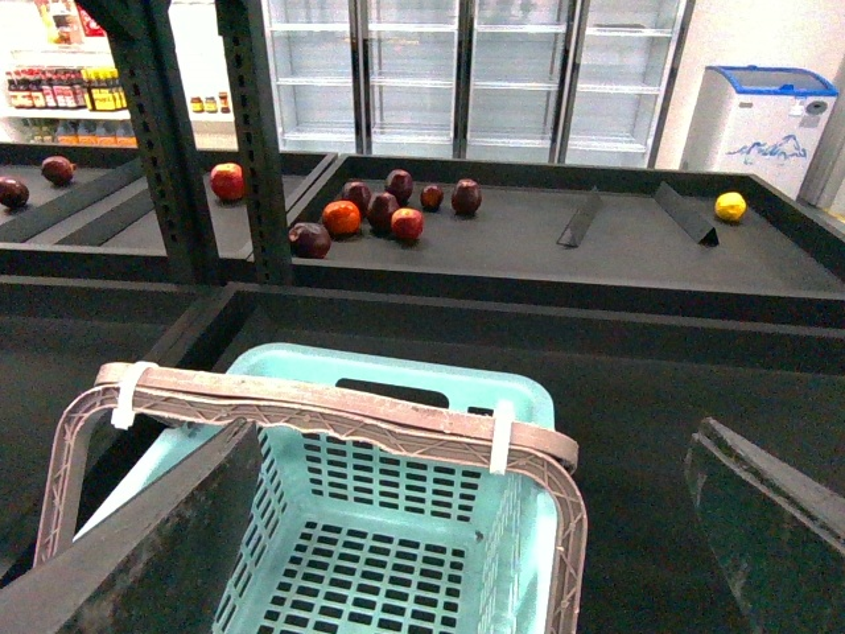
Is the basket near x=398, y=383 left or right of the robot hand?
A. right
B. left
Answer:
B
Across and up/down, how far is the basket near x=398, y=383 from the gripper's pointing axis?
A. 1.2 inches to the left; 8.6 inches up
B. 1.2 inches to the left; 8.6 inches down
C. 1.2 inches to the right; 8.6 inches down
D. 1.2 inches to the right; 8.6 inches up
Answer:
B
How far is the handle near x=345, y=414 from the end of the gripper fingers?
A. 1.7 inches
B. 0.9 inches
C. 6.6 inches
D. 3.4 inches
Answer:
C
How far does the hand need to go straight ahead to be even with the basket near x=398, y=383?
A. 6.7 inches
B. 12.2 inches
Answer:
B
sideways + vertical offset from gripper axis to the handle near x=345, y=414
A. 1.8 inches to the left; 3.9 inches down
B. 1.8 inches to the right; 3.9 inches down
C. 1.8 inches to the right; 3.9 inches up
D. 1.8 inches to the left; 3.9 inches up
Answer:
A
